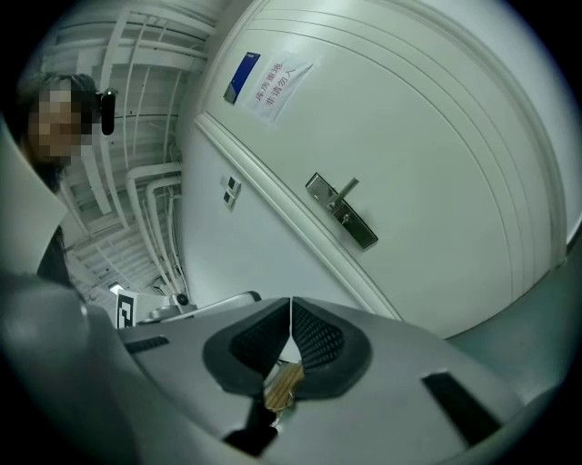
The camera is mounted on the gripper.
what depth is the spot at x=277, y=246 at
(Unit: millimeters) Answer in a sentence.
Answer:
It's 719 millimeters away.
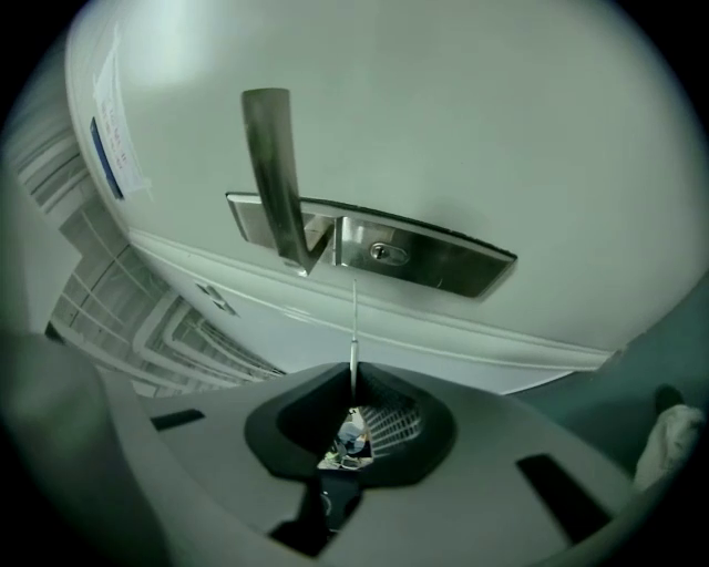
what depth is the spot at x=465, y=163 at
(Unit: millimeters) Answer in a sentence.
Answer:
It's 92 millimeters away.
